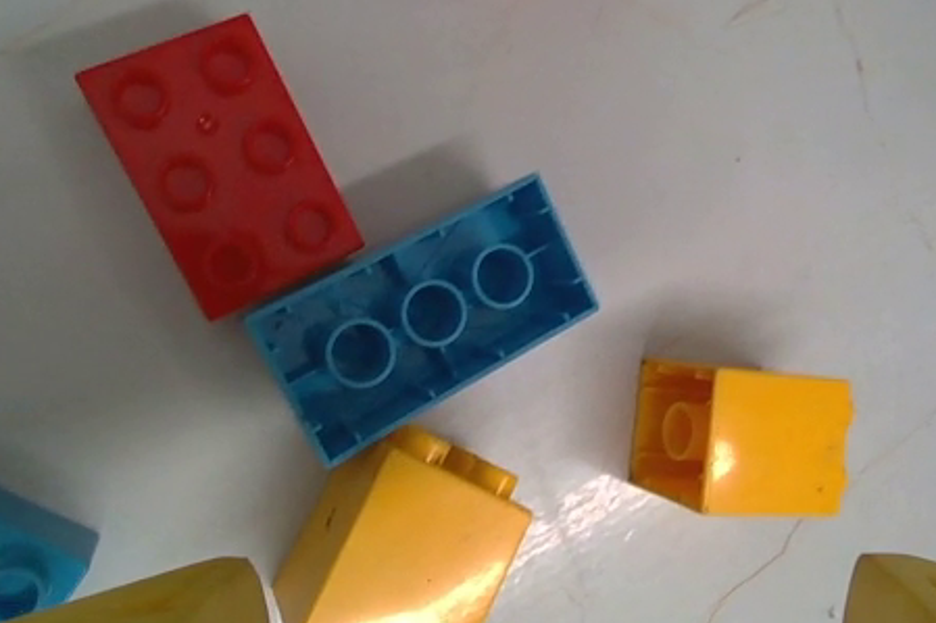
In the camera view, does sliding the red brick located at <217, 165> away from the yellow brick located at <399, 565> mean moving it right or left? left
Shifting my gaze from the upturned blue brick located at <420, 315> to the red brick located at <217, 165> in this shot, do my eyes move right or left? left
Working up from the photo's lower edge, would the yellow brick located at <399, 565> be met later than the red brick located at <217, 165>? no
